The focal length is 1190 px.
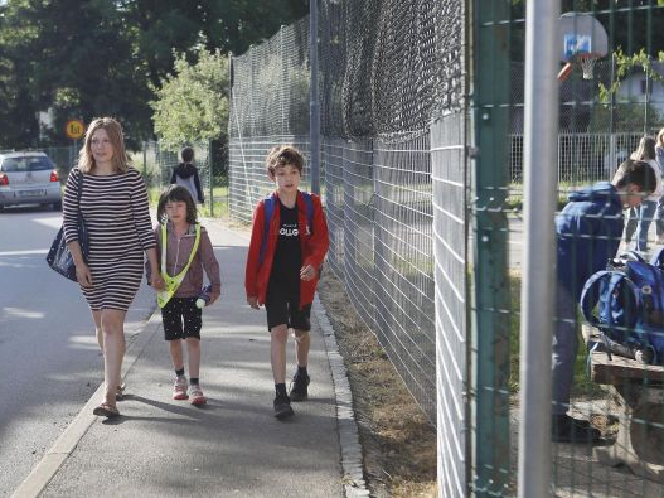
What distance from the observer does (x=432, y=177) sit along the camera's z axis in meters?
5.40

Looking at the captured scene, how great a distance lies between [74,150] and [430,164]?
43.0 m

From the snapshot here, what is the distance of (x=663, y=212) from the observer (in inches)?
128

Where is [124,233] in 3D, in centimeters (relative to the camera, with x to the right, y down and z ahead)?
(-121, -9, 695)

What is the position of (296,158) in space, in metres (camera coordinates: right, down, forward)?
(-0.20, -0.53, 6.89)

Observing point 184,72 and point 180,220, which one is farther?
point 184,72

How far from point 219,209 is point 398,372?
63.1 feet

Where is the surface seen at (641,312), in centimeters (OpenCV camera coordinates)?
(131, 27, 499)

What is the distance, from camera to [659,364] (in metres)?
4.99

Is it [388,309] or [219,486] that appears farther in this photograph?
[388,309]

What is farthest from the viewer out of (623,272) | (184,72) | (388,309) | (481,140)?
(184,72)

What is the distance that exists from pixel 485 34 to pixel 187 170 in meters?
14.1

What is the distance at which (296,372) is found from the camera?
738 cm

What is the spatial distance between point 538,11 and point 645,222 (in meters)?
0.82

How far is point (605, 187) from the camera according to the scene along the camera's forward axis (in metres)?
3.74

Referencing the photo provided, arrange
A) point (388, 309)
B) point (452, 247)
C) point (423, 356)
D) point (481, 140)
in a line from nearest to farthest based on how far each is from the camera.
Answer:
point (481, 140) → point (452, 247) → point (423, 356) → point (388, 309)

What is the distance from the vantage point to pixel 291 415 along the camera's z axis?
268 inches

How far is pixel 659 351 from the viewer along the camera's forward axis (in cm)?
498

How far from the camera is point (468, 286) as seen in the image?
12.3 ft

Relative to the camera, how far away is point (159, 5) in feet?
178

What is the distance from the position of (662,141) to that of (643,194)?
0.31 m

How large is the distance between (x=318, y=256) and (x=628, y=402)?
218 cm

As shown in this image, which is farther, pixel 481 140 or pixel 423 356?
pixel 423 356
